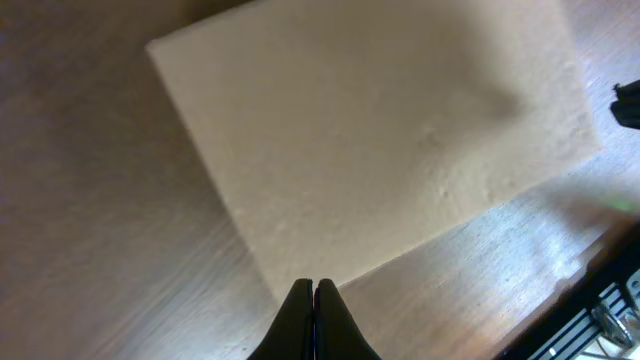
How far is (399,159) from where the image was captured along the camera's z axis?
0.168 m

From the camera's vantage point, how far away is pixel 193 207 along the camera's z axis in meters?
0.257

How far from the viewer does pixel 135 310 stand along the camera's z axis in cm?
26.5

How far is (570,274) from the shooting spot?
38.1 centimetres

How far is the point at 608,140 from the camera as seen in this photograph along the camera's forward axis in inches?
13.52

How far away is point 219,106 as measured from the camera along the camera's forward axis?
5.66 inches

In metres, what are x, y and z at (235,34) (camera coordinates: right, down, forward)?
(-0.037, -0.063, 0.139)

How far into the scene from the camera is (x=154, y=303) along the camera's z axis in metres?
0.268

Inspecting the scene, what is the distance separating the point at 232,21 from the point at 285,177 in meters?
0.072

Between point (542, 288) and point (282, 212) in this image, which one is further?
point (542, 288)

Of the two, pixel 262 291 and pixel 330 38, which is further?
pixel 262 291

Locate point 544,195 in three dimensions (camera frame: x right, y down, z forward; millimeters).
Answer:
(237, 16, 341)

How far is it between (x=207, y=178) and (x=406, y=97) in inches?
6.52

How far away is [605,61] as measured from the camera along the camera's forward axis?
31.7 centimetres

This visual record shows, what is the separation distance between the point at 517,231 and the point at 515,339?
0.144 meters

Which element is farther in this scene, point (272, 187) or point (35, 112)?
point (35, 112)

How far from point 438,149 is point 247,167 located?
0.099m

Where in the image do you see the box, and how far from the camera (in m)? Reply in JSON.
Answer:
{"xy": [380, 130], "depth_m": 0.162}
